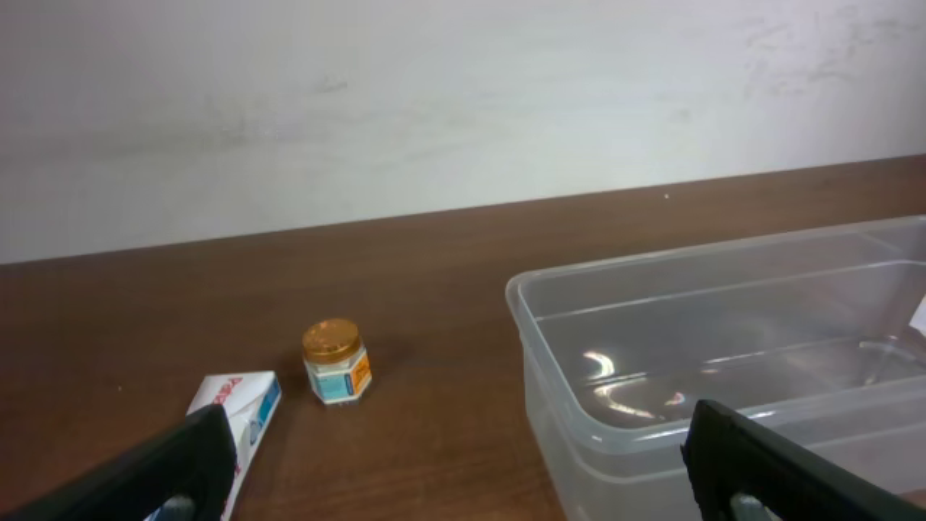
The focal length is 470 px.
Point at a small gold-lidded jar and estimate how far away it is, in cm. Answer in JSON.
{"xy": [336, 361], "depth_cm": 31.8}
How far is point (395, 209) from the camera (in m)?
0.623
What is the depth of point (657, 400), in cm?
31.7
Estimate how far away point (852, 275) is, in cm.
32.7
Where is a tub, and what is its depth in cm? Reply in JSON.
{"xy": [615, 471], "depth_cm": 20.3}
